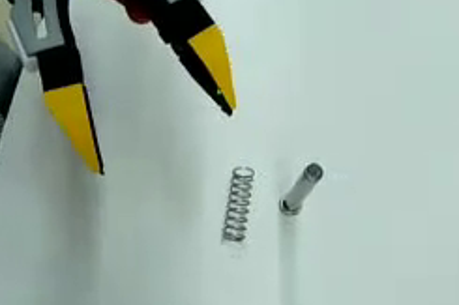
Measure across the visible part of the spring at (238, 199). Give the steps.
Physical size ≈ 5.7 cm
Endpoints: (232, 242), (244, 166)
Size in the image = √((244 − 232)² + (242 − 166)²) = 77 px
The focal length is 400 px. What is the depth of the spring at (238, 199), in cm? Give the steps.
Distance = focal length × physical size ÷ size in the image = 400 × 5.7 ÷ 77 = 29.6 cm
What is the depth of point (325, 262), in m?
0.27
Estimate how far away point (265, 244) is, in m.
0.27
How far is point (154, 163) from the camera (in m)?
0.28
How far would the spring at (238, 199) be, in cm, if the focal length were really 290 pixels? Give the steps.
Distance = focal length × physical size ÷ size in the image = 290 × 5.7 ÷ 77 = 21.5 cm
